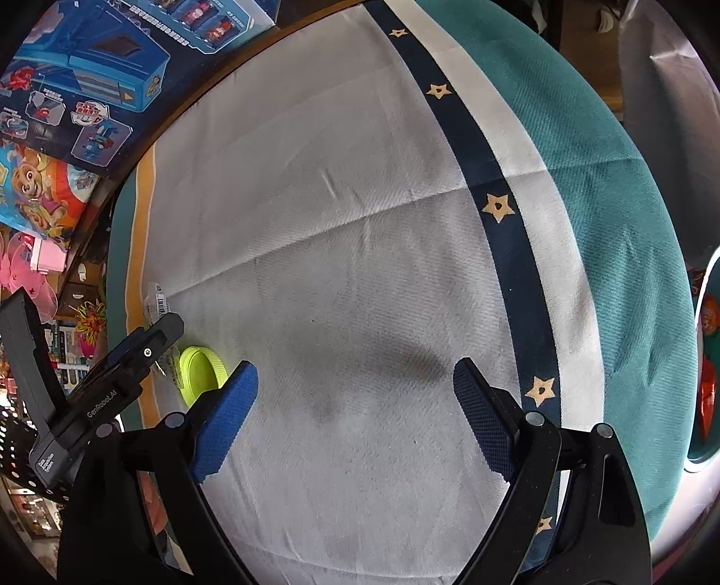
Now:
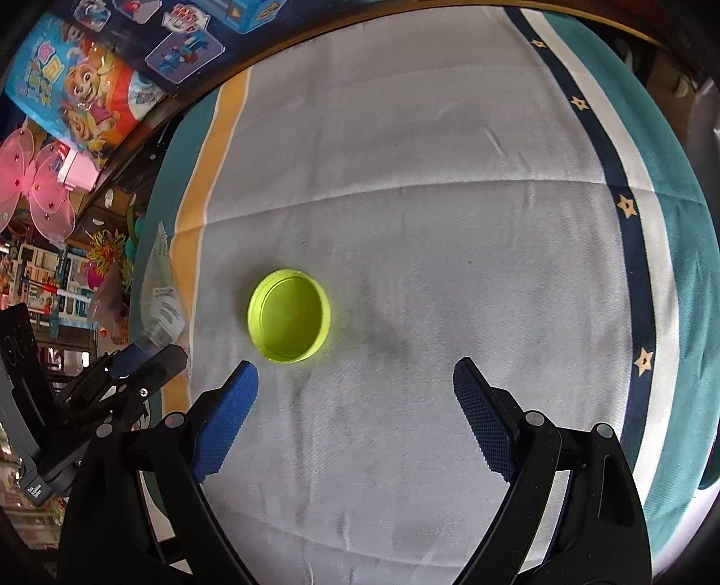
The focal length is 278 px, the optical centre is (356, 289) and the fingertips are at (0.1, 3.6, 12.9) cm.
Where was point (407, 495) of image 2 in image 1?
[319, 514]
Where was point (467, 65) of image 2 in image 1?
[320, 91]
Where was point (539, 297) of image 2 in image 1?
[384, 344]
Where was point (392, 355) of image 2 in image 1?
[273, 407]
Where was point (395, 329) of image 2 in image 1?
[270, 386]
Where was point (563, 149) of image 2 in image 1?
[407, 164]
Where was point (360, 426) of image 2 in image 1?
[269, 463]
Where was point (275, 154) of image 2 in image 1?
[176, 236]
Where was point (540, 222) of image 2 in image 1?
[378, 263]
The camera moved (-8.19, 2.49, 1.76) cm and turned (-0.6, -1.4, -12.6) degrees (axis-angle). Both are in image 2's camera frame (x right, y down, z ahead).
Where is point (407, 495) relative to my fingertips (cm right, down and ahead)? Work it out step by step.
Same point in image 1: (319, 514)
Lens distortion: too large to triangulate
Estimated depth ≈ 12.3 cm
Right of the camera ≈ 2.9 cm
Down from the camera ≈ 11.6 cm
Offset = (right, down, depth) - fingertips = (2.9, 11.6, 12.3) - (0.1, 3.6, 12.9) = (2.8, 8.0, -0.6) cm
Between the fingers? no
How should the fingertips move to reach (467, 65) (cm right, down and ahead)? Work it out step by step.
Same point in image 1: (320, 91)
Lens distortion: too large to triangulate
Estimated depth ≈ 15.4 cm
Right of the camera ≈ 9.0 cm
Down from the camera ≈ -18.1 cm
Offset = (right, down, depth) - fingertips = (9.0, -18.1, 15.4) - (0.1, 3.6, 12.9) = (8.9, -21.7, 2.5) cm
Between the fingers? no
